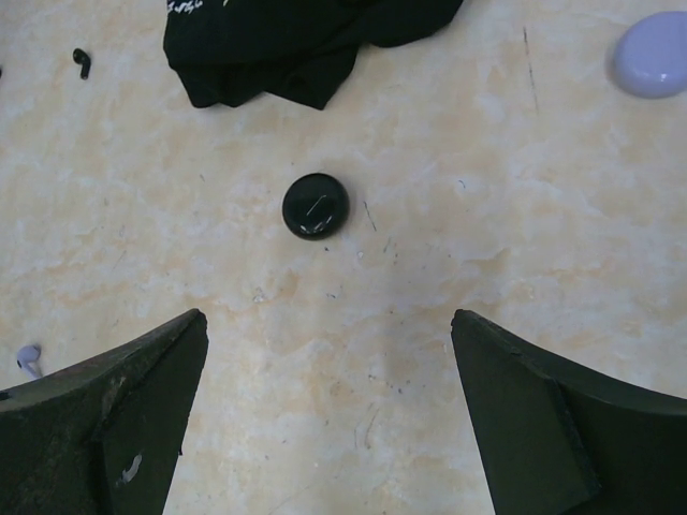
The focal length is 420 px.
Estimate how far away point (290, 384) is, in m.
0.291
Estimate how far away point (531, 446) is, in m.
0.089
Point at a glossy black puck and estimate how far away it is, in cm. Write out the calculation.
Position in the image: (316, 206)
Opposite edges: (291, 231), (340, 182)
Size in pixels = sqrt((340 - 291)^2 + (231 - 182)^2) = 69 px
Actual size ≈ 4.8 cm
Distance = focal length * actual size / size in pixels = 420 * 4.8 / 69 = 29.2 cm
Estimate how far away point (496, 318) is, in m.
0.257
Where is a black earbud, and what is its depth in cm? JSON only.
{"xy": [79, 56], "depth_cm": 42.5}
